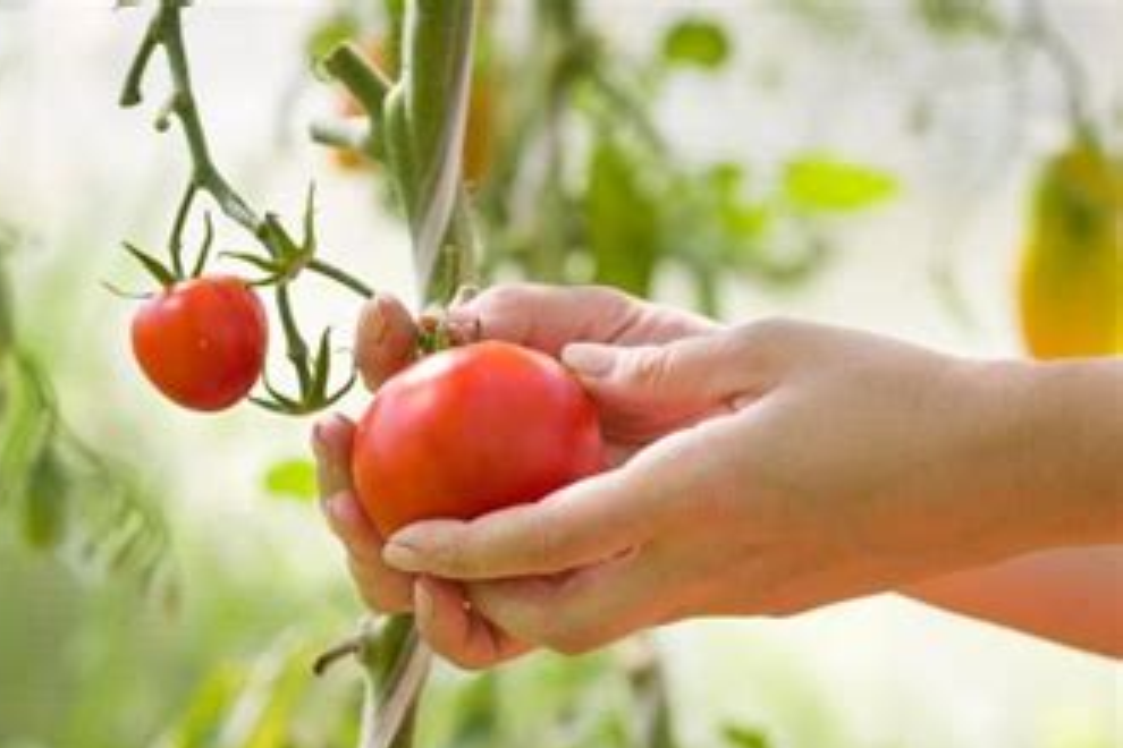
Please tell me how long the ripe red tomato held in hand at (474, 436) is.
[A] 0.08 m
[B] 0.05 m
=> [A] 0.08 m
